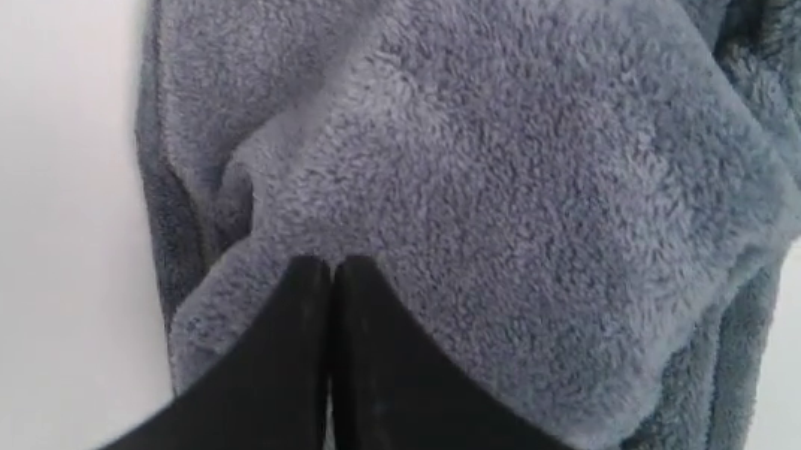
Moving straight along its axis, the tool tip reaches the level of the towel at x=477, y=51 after 6cm.
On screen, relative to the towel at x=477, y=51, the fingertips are lower.
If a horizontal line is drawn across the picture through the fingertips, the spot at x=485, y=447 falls below it.
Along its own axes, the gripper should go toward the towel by 3cm right and 3cm up.
